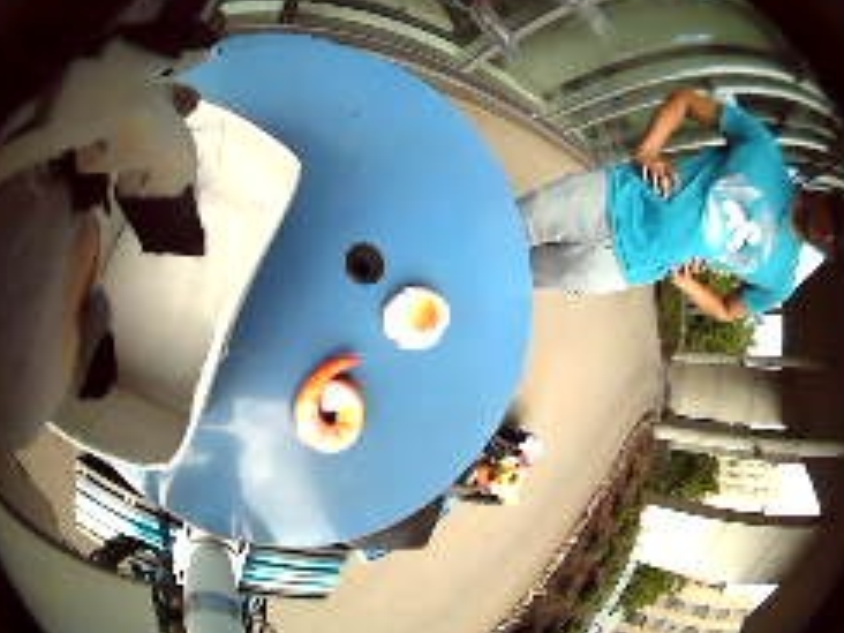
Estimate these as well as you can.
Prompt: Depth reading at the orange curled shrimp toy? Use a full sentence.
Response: The camera is separated from the orange curled shrimp toy by 37.0 cm.

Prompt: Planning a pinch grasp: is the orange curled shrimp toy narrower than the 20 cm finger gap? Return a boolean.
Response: true

